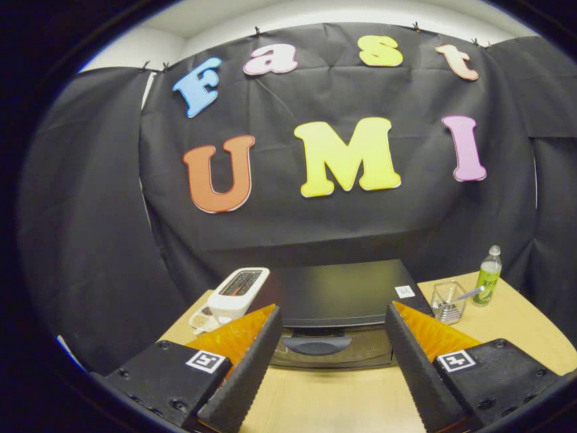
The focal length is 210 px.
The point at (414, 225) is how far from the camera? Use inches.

I'd estimate 25.2 inches.

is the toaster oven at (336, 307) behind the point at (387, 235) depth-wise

no

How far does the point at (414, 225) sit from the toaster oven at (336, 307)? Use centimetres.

About 49.4 centimetres.

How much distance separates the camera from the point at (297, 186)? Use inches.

28.4 inches, roughly.

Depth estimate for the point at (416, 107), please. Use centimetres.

I'd estimate 58.7 centimetres.

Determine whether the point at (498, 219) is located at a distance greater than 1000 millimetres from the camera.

no

